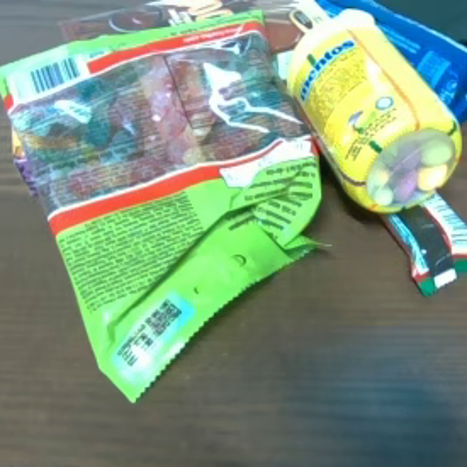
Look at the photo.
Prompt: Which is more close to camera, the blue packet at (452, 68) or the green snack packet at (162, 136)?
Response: The green snack packet

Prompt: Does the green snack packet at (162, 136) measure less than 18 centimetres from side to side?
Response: Yes

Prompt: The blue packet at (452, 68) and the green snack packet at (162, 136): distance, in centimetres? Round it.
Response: 17 centimetres

